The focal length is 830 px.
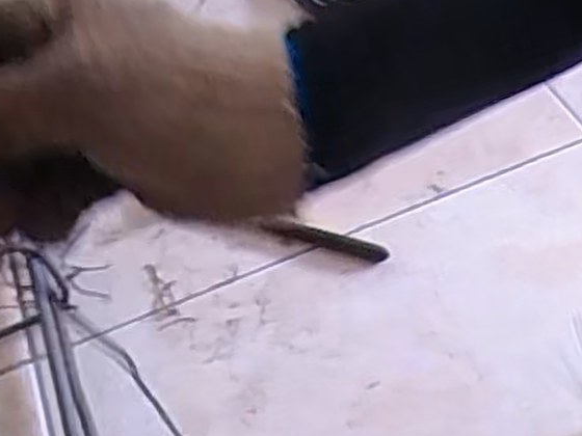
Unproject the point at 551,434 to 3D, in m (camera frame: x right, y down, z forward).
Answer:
(0.181, 0.150, 0.572)

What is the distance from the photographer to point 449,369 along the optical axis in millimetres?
619

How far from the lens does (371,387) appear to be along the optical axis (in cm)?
61.6

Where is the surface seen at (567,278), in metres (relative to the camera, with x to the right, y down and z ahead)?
(0.223, 0.049, 0.654)

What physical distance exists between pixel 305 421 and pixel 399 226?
0.179 metres

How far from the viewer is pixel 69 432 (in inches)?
24.72

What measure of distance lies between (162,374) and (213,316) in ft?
0.190

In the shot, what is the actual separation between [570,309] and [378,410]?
0.169 meters

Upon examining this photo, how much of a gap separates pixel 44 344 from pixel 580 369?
1.321 feet

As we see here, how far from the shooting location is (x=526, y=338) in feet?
2.054

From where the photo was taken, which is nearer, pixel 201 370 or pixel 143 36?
pixel 143 36

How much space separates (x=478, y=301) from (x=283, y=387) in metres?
0.165

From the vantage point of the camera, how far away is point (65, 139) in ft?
0.974

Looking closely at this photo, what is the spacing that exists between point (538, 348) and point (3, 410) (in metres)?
0.396

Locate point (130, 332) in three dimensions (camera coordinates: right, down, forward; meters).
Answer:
(-0.122, 0.088, 0.674)

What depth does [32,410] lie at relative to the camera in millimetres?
640

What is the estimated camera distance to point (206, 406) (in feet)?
2.050

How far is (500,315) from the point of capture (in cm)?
64.1

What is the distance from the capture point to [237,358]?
2.122 ft

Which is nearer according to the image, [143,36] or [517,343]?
[143,36]
